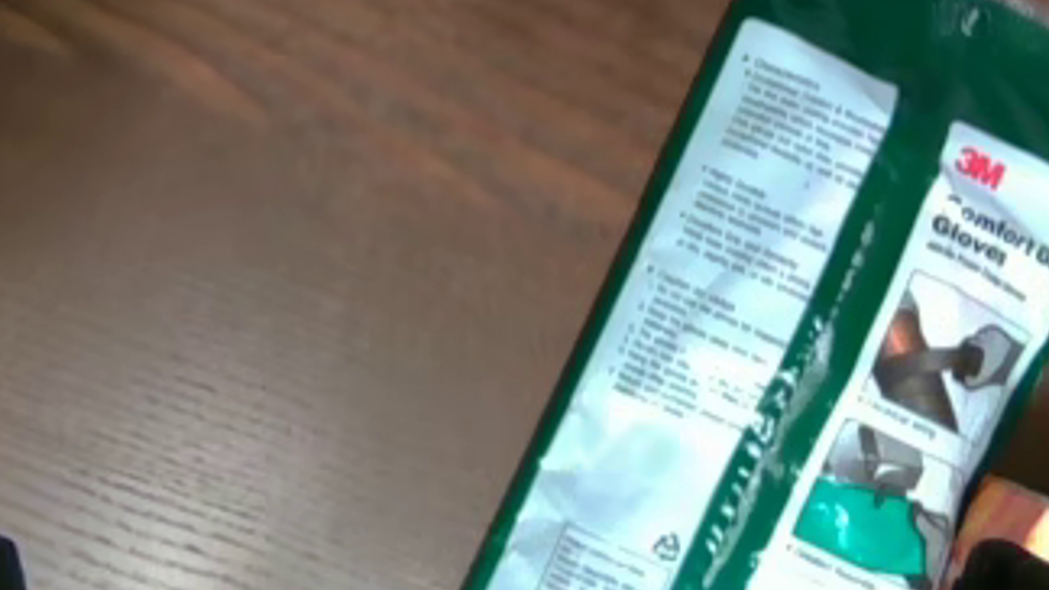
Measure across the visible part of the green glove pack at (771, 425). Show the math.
True size ≈ 12.4 cm
Edge pixels: (581, 339), (961, 512)
Size in the image = √((961 − 581)² + (512 − 339)²) = 418 px
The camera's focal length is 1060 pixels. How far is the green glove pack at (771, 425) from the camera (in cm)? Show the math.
Depth = focal length × true size ÷ size in the image = 1060 × 12.4 ÷ 418 = 31.4 cm
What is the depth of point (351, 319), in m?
0.31
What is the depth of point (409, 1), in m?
0.31
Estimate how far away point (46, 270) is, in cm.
30.9
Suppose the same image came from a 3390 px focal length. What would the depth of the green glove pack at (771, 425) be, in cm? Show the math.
Depth = focal length × true size ÷ size in the image = 3390 × 12.4 ÷ 418 = 100.6 cm
